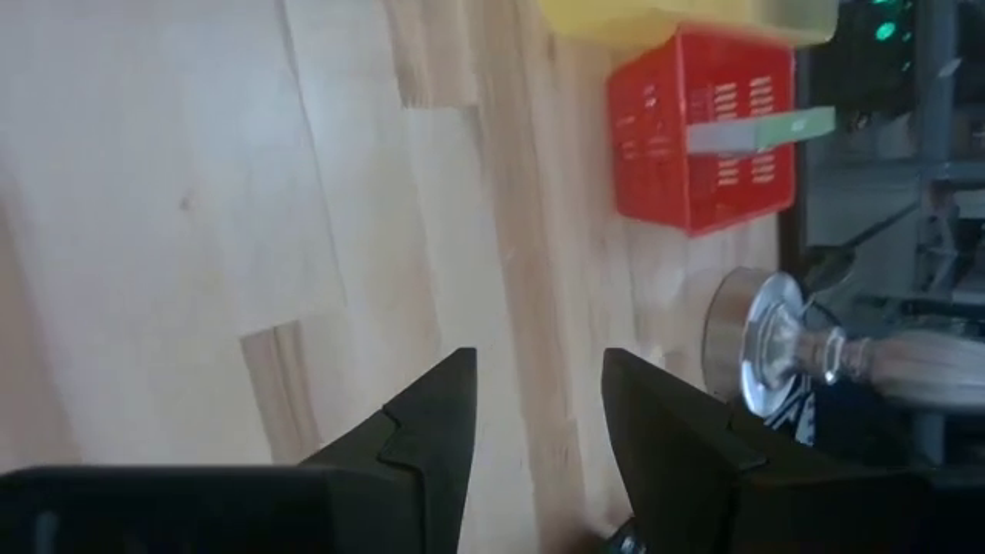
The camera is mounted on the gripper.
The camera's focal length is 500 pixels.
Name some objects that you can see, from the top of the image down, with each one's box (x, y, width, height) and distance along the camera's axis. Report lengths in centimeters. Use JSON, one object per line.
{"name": "red plastic basket", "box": [608, 28, 188, 207], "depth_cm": 36.4}
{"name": "silver metal lamp base", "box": [702, 268, 101, 149], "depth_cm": 40.6}

